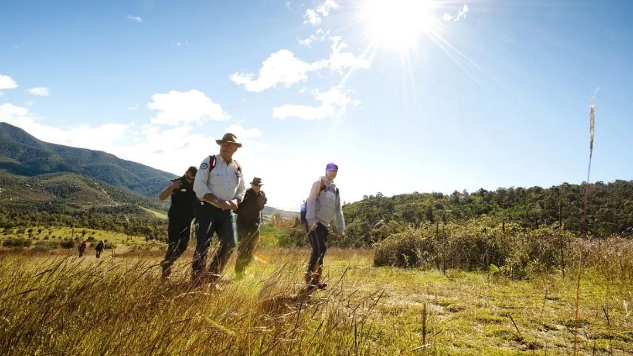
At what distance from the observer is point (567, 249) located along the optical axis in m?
8.09

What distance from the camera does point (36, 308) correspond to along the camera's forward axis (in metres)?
1.86

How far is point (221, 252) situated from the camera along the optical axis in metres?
4.33

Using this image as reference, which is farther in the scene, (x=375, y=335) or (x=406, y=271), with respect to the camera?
(x=406, y=271)

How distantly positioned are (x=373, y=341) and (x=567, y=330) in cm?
195

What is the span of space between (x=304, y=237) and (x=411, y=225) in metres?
8.35

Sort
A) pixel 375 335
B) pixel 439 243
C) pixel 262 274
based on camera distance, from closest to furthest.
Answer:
pixel 375 335
pixel 262 274
pixel 439 243

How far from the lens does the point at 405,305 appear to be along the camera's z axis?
4328 millimetres

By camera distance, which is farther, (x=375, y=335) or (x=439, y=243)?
(x=439, y=243)

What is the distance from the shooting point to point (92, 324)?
162 centimetres

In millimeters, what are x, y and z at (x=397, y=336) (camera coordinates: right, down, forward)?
(652, 1287, 2742)

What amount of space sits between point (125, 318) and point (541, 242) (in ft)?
29.8

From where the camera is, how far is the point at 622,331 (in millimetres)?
3133

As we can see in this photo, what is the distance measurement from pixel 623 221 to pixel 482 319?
2544 centimetres

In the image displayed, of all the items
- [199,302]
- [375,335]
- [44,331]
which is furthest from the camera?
[375,335]

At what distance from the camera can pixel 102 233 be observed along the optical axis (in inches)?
2537

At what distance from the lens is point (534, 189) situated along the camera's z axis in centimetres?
5466

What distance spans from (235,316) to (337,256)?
13529mm

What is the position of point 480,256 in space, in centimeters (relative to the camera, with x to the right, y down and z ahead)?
(459, 219, 949)

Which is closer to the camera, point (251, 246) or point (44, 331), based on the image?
point (44, 331)

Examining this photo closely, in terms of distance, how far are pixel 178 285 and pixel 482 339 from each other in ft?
8.85

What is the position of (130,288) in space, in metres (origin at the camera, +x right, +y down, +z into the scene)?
(-1.36, 0.81, 2.48)

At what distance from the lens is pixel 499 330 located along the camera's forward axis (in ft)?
10.9
